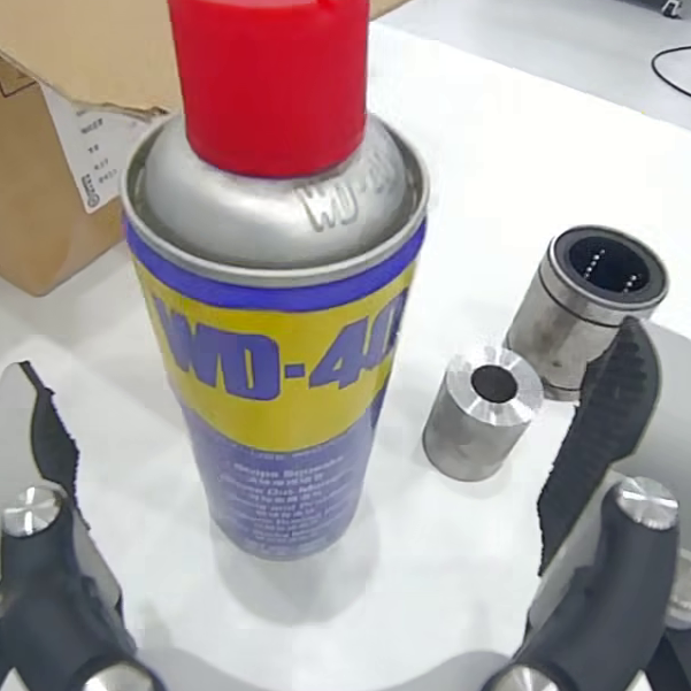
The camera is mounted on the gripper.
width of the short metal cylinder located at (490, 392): 3.6 centimetres
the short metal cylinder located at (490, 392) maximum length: 5.9 centimetres
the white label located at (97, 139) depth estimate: 27.0 centimetres
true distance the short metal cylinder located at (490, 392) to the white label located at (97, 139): 22.2 centimetres
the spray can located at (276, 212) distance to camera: 9.2 centimetres
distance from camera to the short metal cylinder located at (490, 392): 21.8 centimetres
